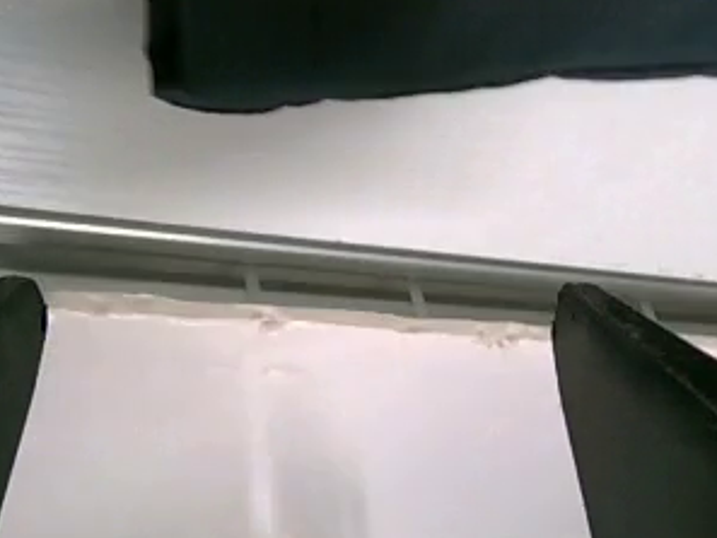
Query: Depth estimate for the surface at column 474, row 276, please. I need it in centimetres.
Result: About 26.6 centimetres.
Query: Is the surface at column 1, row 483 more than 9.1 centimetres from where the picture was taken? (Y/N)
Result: Y.
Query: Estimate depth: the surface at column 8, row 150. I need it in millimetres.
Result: About 182 millimetres.
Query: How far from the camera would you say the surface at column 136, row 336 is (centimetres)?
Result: About 24.9 centimetres.
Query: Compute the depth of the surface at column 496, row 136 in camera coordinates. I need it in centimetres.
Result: About 20.6 centimetres.
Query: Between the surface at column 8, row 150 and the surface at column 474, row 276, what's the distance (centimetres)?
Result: About 13.3 centimetres.
